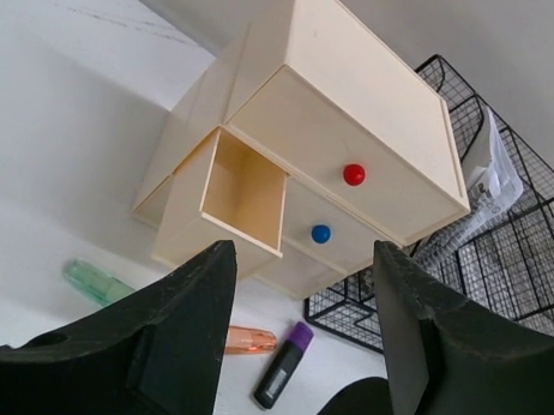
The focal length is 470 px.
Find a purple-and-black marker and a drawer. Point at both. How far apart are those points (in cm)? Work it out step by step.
Purple-and-black marker: pixel (285, 360), depth ≈ 49.6 cm
Drawer: pixel (227, 191), depth ≈ 44.9 cm
Gap across the image ≈ 18.6 cm
Depth gap = 49.6 − 44.9 = 4.7 cm
Total distance = √(gap across the image² + depth gap²) = √(18.6² + 4.7²) = 19.2 cm
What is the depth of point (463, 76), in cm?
74.2
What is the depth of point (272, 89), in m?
0.35
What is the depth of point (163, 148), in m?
0.50
